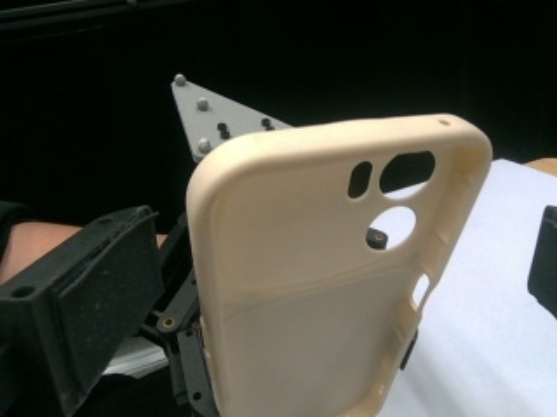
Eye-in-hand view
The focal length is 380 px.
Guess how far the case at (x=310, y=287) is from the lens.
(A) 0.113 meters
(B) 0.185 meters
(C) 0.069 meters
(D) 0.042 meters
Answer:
A
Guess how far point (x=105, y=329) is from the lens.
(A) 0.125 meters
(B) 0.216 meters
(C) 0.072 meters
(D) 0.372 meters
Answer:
C
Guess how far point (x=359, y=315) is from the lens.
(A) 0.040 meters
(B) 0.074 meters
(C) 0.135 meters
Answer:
C
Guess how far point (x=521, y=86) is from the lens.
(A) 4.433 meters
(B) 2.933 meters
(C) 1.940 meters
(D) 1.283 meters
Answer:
D
